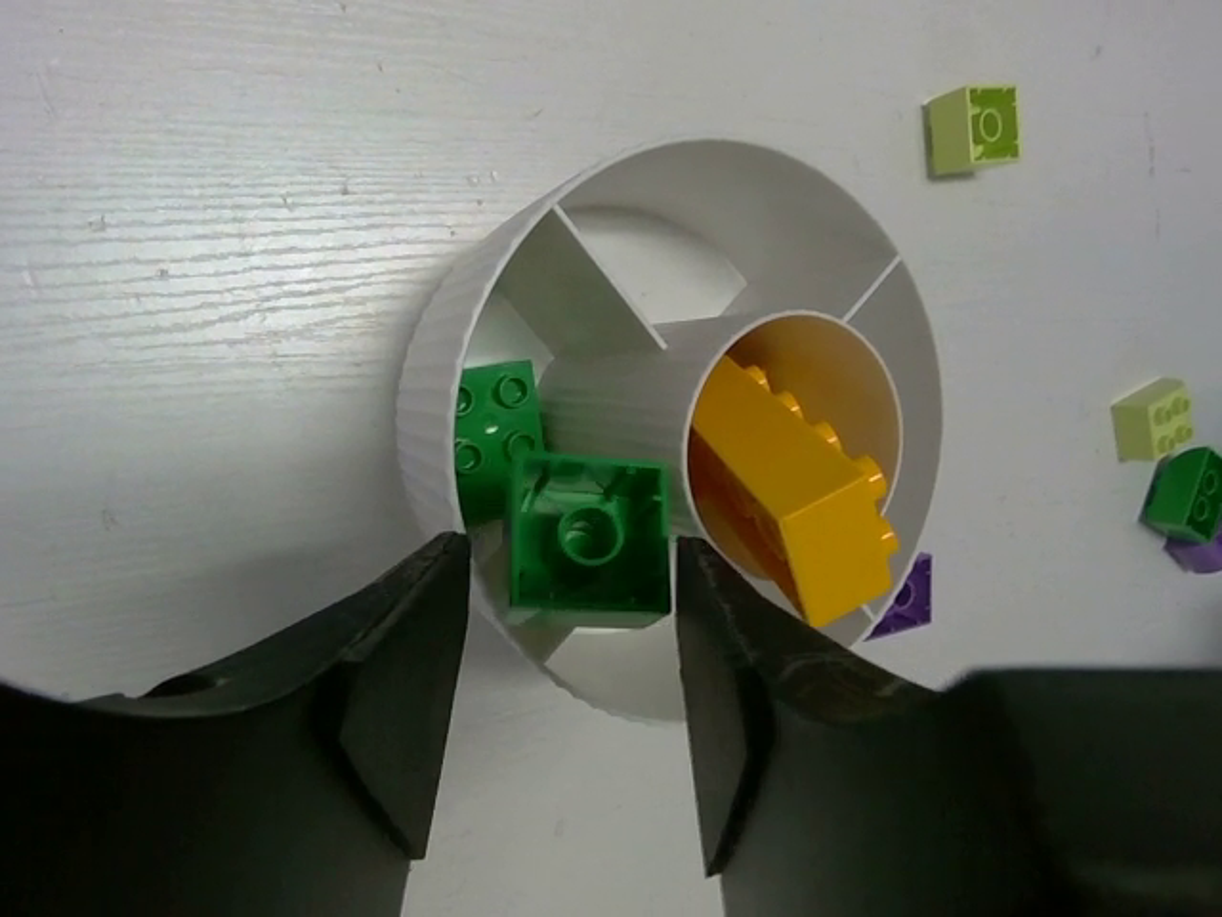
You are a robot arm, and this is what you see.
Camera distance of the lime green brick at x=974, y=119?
Looks like 0.316m.
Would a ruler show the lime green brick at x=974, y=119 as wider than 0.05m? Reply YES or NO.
NO
